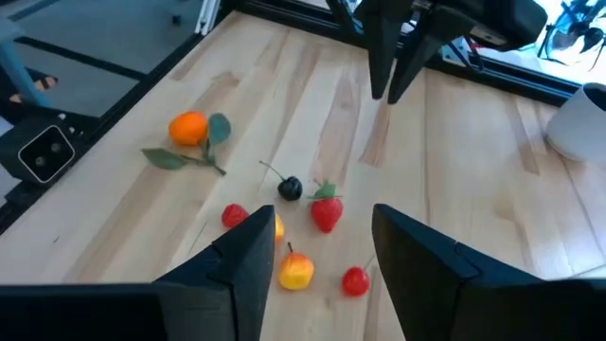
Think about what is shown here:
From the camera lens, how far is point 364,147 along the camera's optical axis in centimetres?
40.0

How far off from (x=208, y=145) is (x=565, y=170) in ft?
1.620

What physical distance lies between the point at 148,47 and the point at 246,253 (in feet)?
7.032

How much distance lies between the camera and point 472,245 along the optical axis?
1.088ft

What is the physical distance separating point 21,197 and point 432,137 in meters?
0.473

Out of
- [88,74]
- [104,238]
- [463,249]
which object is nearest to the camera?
[463,249]

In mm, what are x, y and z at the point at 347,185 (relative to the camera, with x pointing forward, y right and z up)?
(355, 52, -19)

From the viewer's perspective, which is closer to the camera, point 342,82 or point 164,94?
point 164,94

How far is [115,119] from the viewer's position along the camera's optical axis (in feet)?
1.176

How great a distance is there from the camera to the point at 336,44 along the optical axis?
559 mm

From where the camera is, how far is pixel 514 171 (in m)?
0.418

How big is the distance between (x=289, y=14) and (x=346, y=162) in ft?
1.119

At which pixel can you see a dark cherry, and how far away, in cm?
[288, 189], 31.9 cm

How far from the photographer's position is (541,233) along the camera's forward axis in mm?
358

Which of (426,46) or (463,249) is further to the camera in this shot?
(426,46)

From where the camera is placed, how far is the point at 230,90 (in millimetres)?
428

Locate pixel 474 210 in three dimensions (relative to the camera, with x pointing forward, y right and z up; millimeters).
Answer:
(363, 205, -50)

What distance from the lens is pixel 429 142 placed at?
1.403 feet
